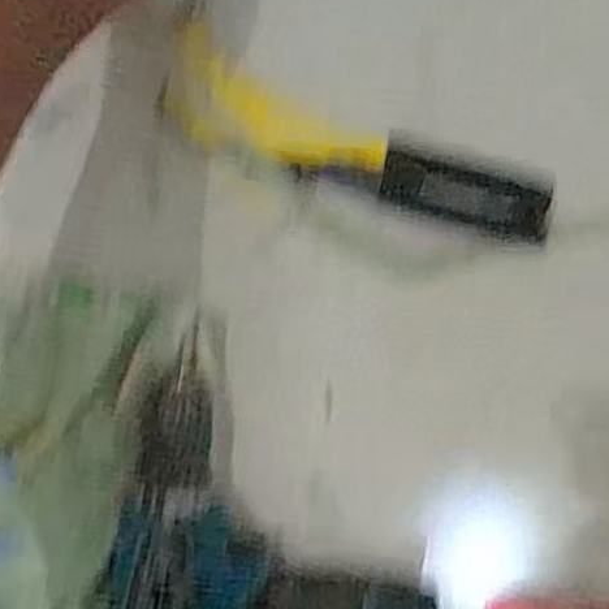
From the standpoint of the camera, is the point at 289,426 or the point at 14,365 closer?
the point at 14,365

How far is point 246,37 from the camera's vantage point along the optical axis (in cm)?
47.3

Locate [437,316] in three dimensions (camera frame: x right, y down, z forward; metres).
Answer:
(0.085, 0.008, 0.519)

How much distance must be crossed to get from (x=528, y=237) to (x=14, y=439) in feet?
1.081

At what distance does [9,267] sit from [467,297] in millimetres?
279

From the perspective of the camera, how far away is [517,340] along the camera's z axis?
0.527m

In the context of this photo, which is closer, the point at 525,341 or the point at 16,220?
the point at 16,220

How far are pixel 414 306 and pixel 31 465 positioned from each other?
246 mm

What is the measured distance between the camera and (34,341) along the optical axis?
1.533 ft

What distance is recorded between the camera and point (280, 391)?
508 mm

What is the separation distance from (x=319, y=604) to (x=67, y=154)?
30.5cm

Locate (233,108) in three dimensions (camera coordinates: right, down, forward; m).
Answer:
(-0.041, -0.113, 0.469)

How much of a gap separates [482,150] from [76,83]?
24.5cm

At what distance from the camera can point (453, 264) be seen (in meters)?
0.512

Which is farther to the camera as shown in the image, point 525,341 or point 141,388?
point 525,341

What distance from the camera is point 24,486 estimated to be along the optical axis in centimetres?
47.3

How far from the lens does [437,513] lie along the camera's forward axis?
0.533 meters

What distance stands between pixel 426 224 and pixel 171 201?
0.157 metres

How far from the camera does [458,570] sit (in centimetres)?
53.4

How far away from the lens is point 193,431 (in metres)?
0.468

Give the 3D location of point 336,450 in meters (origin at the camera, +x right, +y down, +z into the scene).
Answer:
(0.020, 0.093, 0.520)
